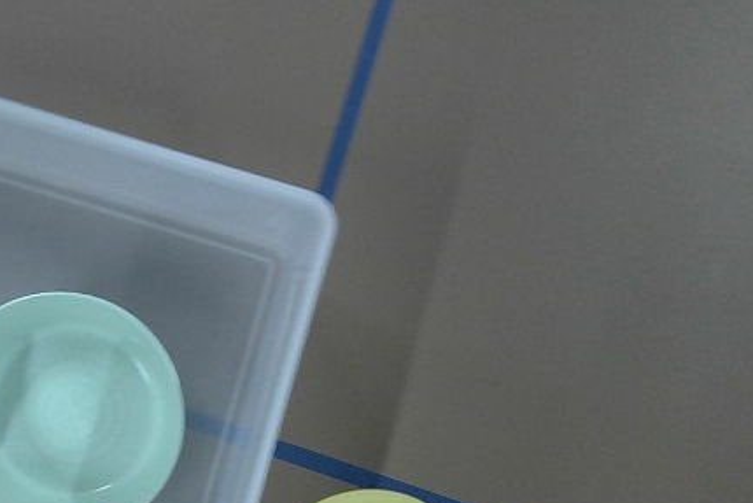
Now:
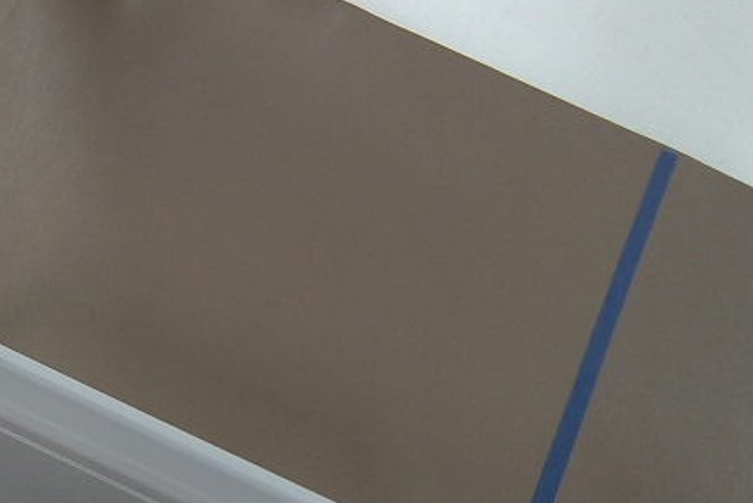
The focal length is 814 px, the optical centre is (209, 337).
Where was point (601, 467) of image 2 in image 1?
[394, 101]
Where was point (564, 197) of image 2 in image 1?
out of view
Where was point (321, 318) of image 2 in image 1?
[139, 1]
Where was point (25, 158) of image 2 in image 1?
out of view
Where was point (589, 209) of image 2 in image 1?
out of view
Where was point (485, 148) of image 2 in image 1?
out of view
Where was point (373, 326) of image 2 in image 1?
[187, 3]
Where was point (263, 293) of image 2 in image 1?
out of view
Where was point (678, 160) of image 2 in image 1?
out of view
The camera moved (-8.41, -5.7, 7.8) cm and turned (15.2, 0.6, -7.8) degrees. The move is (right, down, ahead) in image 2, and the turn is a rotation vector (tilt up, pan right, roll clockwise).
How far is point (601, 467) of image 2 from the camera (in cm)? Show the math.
In image 1: (394, 101)
Lens distortion: small
Without the rotation = (394, 101) rotated by (-15.2, -0.6, 7.8) degrees = (393, 348)
Disparity in x = 393 − 601 = -208 px
Pixels from centre = 393 − 209 = 184 px
Depth = (focal length × move right − pixels from centre × move ahead) ÷ disparity = (814 × (-8.41) − 184 × 7.8) ÷ (-208) = (-6845.74 − 1435.2) ÷ (-208) = -8280.94 ÷ (-208) = 39.8 cm
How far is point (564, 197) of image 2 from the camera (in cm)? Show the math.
In image 1: out of view, so can't triangulate
Estimated depth ≈ 44.6 cm
